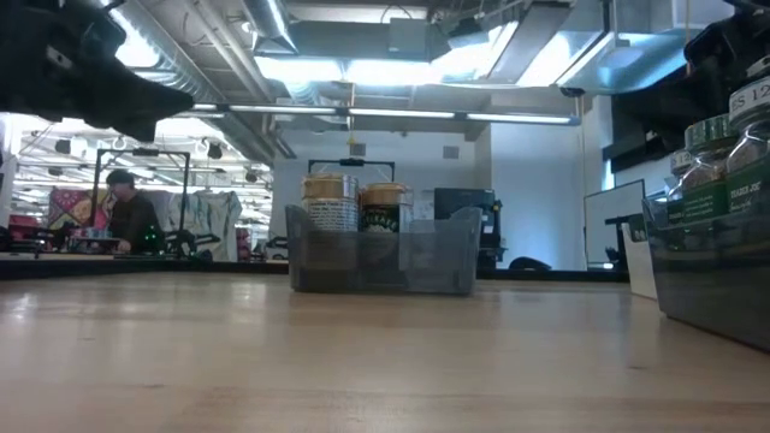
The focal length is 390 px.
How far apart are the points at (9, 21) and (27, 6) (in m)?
0.02
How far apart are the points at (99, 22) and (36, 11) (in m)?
0.09
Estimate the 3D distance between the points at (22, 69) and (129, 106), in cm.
8.3
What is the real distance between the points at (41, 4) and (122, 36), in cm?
7.4
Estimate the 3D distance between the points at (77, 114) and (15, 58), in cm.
8.6
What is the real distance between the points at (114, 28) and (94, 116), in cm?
9.4
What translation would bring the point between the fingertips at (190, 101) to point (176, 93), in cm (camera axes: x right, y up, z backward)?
-1.0, 0.6, 0.9
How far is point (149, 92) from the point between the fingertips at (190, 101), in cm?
3.6
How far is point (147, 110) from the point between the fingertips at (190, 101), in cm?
4.0
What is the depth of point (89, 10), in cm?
36.9
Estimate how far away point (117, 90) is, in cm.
37.4
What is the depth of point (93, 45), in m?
0.39
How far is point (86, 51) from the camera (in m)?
0.38
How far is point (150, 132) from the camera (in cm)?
47.4
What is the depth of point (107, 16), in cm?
38.6
